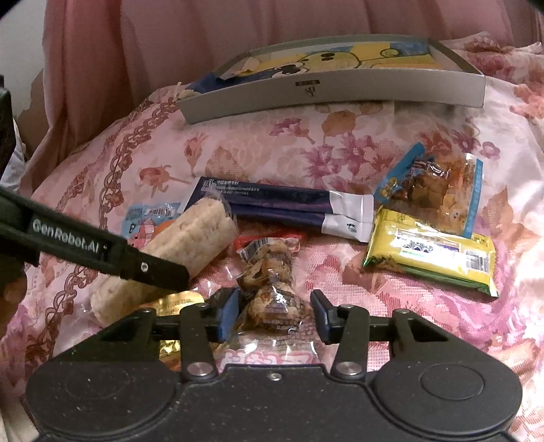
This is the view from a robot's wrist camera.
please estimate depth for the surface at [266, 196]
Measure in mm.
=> 227 millimeters.
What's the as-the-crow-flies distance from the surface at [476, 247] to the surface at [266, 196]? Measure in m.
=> 0.187 meters.
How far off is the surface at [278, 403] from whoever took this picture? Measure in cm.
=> 4.5 centimeters.
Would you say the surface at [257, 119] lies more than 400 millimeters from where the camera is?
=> No.
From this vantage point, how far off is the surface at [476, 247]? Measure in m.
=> 0.152 meters.
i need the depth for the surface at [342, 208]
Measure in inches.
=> 8.1 inches.
